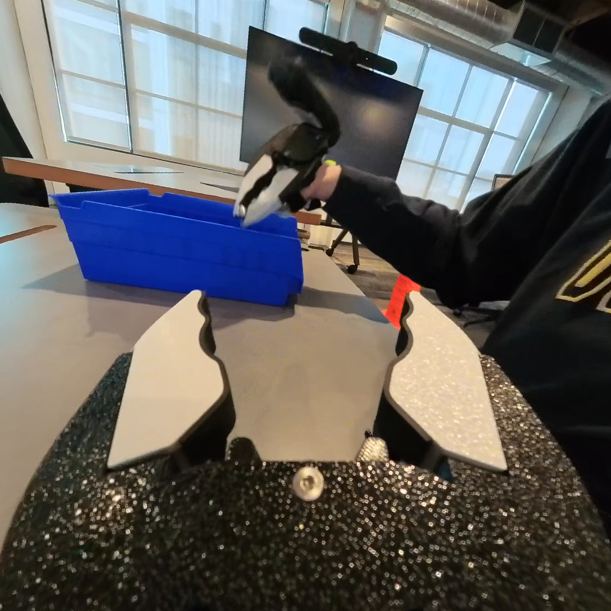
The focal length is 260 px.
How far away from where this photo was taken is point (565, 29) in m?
2.900

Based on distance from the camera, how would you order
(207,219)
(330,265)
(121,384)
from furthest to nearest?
(330,265)
(207,219)
(121,384)

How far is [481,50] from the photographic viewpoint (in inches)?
134.48

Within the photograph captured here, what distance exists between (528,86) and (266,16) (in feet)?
12.620

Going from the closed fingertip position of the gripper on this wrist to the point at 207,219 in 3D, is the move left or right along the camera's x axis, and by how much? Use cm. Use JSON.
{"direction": "left", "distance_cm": 18.7}

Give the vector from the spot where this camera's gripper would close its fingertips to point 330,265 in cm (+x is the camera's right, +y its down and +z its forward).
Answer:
(6.1, -8.8, 48.2)

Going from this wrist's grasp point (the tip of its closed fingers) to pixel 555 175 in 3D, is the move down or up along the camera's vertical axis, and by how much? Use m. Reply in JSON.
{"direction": "up", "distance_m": 0.131}

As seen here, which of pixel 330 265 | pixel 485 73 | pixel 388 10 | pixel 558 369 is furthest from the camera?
pixel 485 73

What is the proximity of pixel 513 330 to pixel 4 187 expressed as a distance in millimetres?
1676

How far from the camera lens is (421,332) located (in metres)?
0.095

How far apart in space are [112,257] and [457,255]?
0.474 metres

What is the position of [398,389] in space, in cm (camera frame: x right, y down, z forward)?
(2.7, 2.4, 7.3)

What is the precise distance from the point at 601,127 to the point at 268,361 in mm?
398

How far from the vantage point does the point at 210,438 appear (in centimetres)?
6.8

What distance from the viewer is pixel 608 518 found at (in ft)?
0.498

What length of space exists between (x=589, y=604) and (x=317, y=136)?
1.263 feet

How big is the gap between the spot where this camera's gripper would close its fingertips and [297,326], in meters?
0.191

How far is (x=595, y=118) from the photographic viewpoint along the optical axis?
0.837ft

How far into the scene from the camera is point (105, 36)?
2835 millimetres

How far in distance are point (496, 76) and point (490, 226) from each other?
5283 millimetres

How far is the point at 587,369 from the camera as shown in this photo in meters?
0.172

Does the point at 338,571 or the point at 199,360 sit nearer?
the point at 338,571

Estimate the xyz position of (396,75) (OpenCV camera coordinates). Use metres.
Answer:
(1.227, -3.098, 3.450)

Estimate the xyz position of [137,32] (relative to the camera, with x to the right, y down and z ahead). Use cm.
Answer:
(-188.0, -304.7, 286.5)

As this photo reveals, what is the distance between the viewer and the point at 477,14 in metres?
2.767

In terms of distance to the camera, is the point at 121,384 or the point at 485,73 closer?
the point at 121,384

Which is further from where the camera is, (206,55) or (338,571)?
(206,55)
